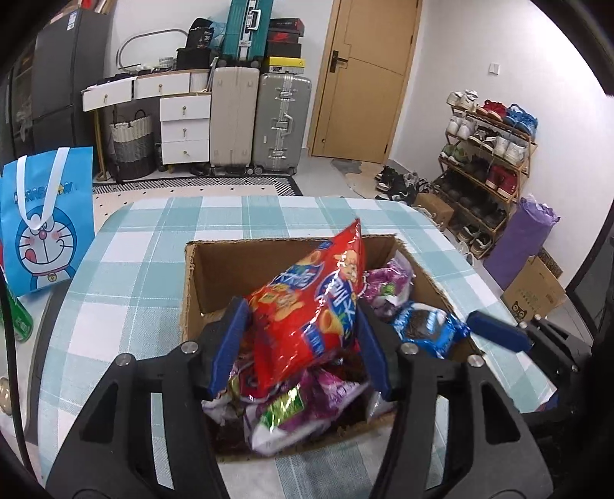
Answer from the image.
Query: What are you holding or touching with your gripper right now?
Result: I have a shiny red packet with blue and yellow print between my blue-tipped fingers.
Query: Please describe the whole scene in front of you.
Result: A cardboard box full of colourful packets sits on a table with a checked cloth, and a black gripper with blue fingertips reaches into it. Behind the table are suitcases, white drawers and a closed wooden door. A rack full of shoes stands against the wall on the right.
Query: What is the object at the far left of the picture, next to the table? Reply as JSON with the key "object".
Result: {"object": "blue bag with a cartoon cat face"}
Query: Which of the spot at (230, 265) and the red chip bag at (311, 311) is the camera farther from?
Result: the spot at (230, 265)
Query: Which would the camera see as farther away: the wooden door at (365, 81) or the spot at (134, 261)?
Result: the wooden door
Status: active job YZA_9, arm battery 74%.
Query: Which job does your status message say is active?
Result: The active job is YZA_9.
